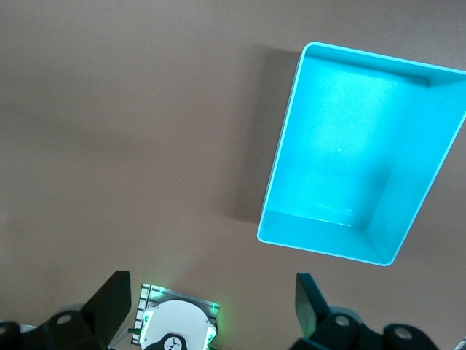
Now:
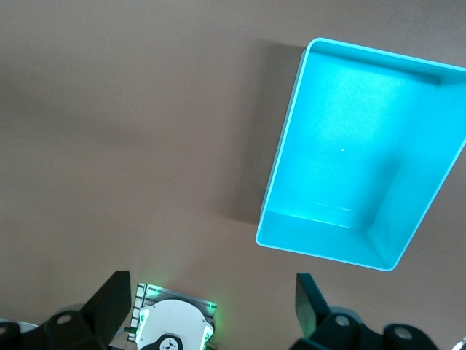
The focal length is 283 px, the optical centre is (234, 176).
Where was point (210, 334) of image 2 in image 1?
[213, 335]
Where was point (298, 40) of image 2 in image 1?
[295, 46]
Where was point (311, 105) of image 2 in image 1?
[308, 107]
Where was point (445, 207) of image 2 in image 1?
[441, 204]
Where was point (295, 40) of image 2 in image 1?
[292, 46]
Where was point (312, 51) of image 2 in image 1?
[307, 55]
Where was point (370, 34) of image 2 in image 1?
[362, 40]
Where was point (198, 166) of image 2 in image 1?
[200, 167]
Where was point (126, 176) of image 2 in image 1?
[131, 178]
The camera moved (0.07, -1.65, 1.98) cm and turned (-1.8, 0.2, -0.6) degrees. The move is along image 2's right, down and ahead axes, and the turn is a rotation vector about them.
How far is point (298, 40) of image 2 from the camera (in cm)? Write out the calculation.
Match in image 1: (295, 46)
Lens distortion: small
Without the rotation = (295, 46) rotated by (1.8, -0.2, 0.6) degrees = (296, 36)
Shift in y = 36 - 40 = -4 px, too small to triangulate
Depth by eye ≈ 43.7 cm
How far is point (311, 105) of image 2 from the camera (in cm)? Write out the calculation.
Match in image 1: (308, 107)
Lens distortion: small
Without the rotation = (308, 107) rotated by (1.8, -0.2, 0.6) degrees = (308, 98)
Shift in y = 98 - 105 = -7 px, too small to triangulate
Depth by eye ≈ 47.4 cm
